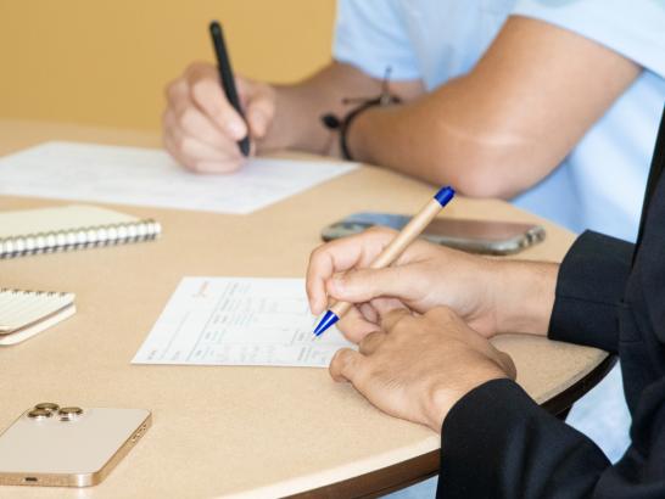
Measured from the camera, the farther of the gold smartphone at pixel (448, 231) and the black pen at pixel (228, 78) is the black pen.
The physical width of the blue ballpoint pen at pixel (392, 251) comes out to 1 centimeter.
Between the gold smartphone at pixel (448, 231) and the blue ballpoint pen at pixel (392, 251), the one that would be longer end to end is the gold smartphone.
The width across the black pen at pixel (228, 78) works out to 1 centimeter.
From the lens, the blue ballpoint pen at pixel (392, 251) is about 112 centimeters away.
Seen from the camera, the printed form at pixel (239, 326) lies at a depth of 111 centimeters.
